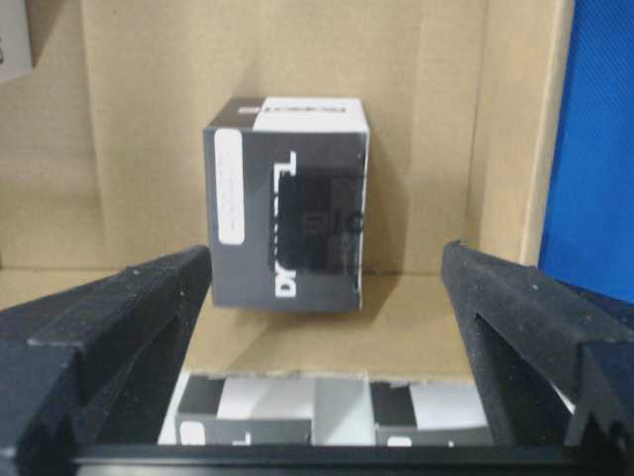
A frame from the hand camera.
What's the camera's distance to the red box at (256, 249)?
No red box in view

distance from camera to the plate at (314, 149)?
Not in frame

